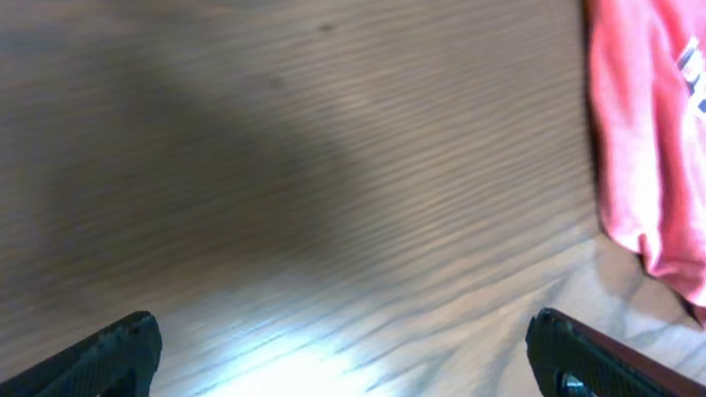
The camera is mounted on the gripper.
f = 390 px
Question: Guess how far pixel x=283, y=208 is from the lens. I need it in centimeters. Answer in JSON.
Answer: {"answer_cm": 16.7}

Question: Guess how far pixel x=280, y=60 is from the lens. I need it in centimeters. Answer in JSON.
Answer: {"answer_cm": 17.6}

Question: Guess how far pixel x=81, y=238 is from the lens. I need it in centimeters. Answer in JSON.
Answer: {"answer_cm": 14.1}

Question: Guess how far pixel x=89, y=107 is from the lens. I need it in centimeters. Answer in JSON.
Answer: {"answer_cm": 14.8}

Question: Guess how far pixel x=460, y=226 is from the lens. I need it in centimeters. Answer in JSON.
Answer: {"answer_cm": 19.4}

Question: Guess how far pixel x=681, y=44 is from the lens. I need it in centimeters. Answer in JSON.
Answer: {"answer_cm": 25.9}

